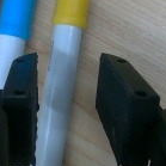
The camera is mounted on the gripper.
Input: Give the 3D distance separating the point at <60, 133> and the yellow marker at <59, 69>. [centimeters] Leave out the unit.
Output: 3.0
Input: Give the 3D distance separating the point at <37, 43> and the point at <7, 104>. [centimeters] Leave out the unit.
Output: 7.0
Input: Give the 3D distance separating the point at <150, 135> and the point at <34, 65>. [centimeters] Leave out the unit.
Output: 4.4
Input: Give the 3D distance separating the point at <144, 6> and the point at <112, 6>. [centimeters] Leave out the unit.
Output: 1.7
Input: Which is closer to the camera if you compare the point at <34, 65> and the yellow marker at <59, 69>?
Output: point at <34, 65>
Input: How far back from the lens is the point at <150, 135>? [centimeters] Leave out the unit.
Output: 8.0
